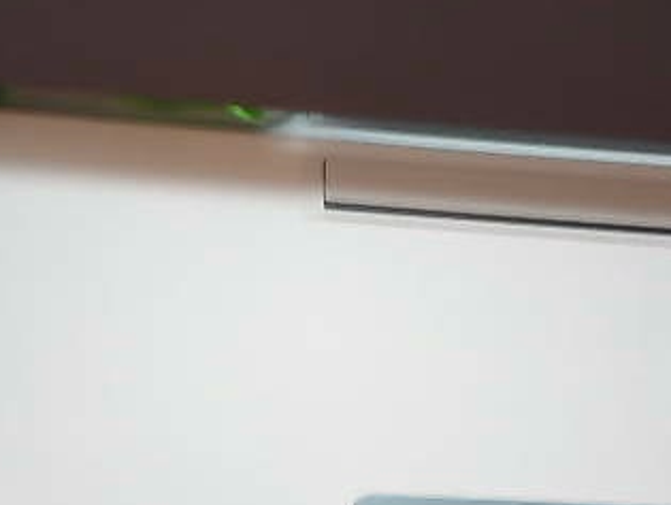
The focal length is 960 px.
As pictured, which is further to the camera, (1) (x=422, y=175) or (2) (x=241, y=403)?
(1) (x=422, y=175)

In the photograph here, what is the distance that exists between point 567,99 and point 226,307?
352 millimetres

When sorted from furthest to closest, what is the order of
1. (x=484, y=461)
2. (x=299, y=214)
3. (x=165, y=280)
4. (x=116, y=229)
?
(x=299, y=214), (x=116, y=229), (x=165, y=280), (x=484, y=461)

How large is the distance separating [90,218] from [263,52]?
203 millimetres

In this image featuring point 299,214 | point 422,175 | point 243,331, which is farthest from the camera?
point 422,175

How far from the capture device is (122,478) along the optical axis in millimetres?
360

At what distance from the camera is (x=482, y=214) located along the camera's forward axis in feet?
2.066

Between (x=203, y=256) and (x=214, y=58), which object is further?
(x=214, y=58)

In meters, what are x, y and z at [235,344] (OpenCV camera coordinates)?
(-0.048, 0.044, 0.456)

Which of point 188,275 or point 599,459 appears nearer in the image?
point 599,459

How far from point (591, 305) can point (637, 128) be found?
0.820ft

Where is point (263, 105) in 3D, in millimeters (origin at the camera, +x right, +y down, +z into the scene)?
(-54, -108, 720)

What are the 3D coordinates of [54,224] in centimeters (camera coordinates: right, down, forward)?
(-16.1, -1.6, 55.5)

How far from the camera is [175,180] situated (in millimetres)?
633

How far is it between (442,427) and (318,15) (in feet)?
1.220

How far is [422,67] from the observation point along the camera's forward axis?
0.706m

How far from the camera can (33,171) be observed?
622 mm

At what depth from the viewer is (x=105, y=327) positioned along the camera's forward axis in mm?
458

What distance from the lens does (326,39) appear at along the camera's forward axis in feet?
2.285

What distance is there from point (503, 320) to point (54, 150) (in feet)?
1.108

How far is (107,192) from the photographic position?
1.983ft

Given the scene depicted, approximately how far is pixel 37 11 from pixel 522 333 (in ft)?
1.372

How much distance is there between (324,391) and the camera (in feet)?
1.401
